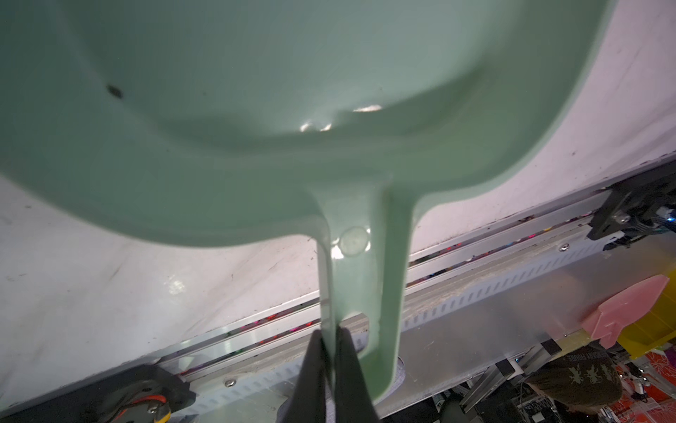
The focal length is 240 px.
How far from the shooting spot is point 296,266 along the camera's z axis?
15.0cm

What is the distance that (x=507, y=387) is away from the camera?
0.689m

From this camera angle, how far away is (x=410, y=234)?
6.9 cm

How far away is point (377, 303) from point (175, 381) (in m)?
0.200

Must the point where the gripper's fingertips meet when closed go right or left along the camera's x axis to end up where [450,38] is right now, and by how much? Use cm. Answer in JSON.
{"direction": "right", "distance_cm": 3.8}

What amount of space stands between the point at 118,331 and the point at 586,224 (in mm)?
402

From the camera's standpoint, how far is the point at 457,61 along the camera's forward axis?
0.078 meters

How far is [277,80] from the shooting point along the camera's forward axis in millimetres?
70

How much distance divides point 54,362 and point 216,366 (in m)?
0.100

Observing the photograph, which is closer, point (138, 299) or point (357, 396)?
point (357, 396)

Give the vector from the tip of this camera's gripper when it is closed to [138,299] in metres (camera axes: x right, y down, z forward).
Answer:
(-0.104, -0.005, 0.035)

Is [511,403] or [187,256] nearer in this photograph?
[187,256]

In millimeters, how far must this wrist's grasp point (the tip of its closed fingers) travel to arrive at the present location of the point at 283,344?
141

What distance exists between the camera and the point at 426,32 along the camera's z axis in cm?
7.2

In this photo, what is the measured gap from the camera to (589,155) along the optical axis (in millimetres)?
168

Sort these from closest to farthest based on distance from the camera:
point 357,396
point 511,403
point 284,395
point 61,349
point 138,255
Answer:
point 357,396 → point 138,255 → point 61,349 → point 284,395 → point 511,403

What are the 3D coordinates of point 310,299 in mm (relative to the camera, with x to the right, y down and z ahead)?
(-17, 65, 182)

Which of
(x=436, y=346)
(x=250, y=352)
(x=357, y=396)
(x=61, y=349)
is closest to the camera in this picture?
(x=357, y=396)

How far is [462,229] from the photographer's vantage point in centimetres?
17.8

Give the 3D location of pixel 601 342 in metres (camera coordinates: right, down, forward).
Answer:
(0.621, 0.288, 0.548)

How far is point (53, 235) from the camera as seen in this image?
0.317ft

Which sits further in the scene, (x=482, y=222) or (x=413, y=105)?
(x=482, y=222)

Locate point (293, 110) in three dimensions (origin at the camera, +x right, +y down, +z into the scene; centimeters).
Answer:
(-1.2, -2.9, 7.5)

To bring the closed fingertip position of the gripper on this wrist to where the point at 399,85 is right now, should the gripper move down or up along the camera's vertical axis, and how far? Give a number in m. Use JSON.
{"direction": "up", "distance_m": 0.089}

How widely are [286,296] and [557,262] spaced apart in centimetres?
31.3
